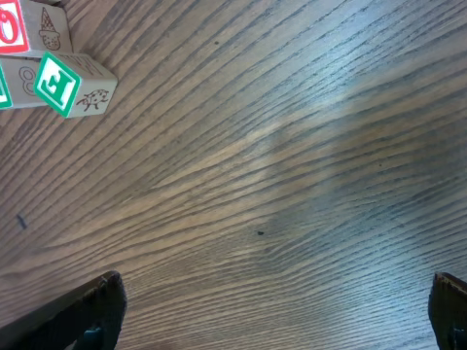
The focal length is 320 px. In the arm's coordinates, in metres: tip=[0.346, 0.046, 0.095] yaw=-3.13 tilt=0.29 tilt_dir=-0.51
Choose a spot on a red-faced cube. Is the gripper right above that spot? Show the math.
Red-faced cube: pixel (26, 23)
Where the gripper would land: (320, 184)
Error right in the image: about -0.173 m
Error up in the image: about 0.092 m
Image right, in the arm's axes = (cos(yaw), sin(yaw)) = (cos(-3.13), sin(-3.13)) = (-1.000, -0.012)
Image up, in the arm's axes = (-sin(yaw), cos(yaw)) = (0.012, -1.000)
Move = error right * image right + error up * image up = -0.173 * (-1.000, -0.012) + 0.092 * (0.012, -1.000) = (0.174, -0.090) m
New position = tip + move = (0.346, 0.046) + (0.174, -0.090) = (0.520, -0.044) m
Distance to move = sqrt(0.174^2 + (-0.090)^2) = 0.196 m
Lined up (within 0.02 m)? 0.196 >= 0.02, so no
